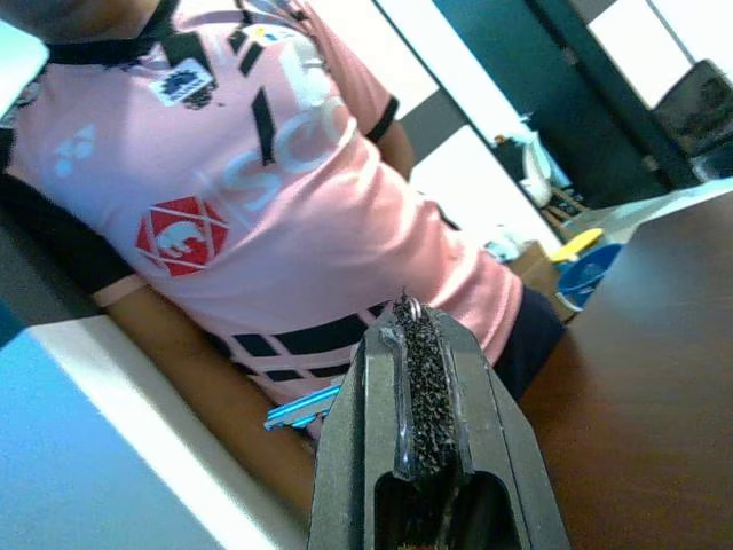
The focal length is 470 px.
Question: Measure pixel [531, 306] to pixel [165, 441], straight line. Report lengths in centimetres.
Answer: 46.5 cm.

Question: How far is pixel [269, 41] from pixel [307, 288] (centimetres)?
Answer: 24.7 cm.

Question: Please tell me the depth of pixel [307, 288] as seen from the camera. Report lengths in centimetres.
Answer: 48.0 cm.

